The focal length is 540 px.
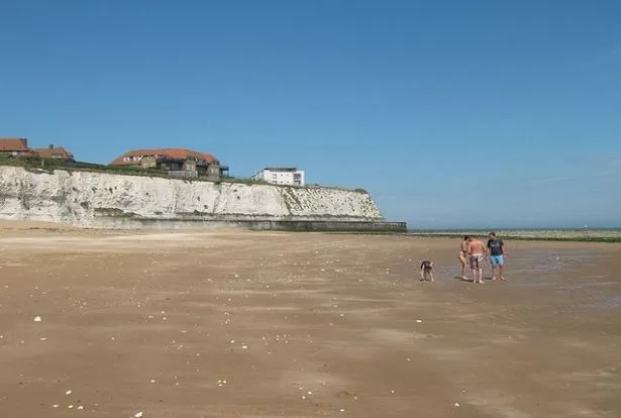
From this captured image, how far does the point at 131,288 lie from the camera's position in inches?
514

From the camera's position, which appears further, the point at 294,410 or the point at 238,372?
the point at 238,372

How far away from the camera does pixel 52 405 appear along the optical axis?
522 cm

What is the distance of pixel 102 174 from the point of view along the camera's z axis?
67750 millimetres

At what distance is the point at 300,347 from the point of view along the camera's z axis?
770 centimetres

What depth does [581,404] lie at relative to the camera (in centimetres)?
548

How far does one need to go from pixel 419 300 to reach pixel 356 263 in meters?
10.3

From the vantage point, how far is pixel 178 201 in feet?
245

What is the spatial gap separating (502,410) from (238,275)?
12.5 metres

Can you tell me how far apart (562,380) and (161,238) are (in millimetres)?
34381

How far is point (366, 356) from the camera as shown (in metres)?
7.29

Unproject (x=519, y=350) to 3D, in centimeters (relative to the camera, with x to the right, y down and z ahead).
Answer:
(295, 200, 767)

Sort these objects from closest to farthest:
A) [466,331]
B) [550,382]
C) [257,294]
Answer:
[550,382] → [466,331] → [257,294]

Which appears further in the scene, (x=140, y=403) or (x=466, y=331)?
(x=466, y=331)

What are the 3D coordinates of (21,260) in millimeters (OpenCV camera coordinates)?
(-9545, 1719, 17969)

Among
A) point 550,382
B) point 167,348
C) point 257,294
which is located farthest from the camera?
point 257,294

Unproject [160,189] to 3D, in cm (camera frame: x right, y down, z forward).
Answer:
(-2015, -264, 7281)

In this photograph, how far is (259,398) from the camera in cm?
556

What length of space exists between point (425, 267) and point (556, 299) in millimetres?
4655

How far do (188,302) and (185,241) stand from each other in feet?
80.9

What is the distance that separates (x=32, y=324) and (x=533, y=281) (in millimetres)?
14218

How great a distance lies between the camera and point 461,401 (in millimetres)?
5598
